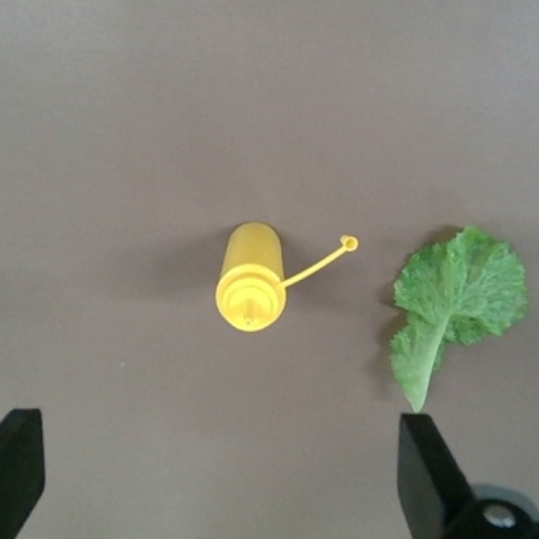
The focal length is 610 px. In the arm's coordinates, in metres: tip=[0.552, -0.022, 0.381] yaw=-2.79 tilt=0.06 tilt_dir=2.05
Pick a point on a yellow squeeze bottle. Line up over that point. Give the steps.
Yellow squeeze bottle: at (253, 286)
Going straight down, the gripper lands at: (246, 199)
Error right in the picture ≈ 0.007 m
Error up in the picture ≈ -0.034 m
Picture right, in the arm's axes = (cos(yaw), sin(yaw)) = (cos(-2.79), sin(-2.79)) = (-0.939, -0.344)
Picture up, in the arm's axes = (-sin(yaw), cos(yaw)) = (0.344, -0.939)
Move = error right * picture right + error up * picture up = 0.007 * (-0.939, -0.344) + (-0.034) * (0.344, -0.939) = (-0.018, 0.030) m
Goal = tip + move = (0.552, -0.022) + (-0.018, 0.030) = (0.534, 0.008) m
Length of the move = sqrt((-0.018)^2 + 0.030^2) = 0.035 m
Already lined up (within 0.02 m)? 0.035 >= 0.02, so no
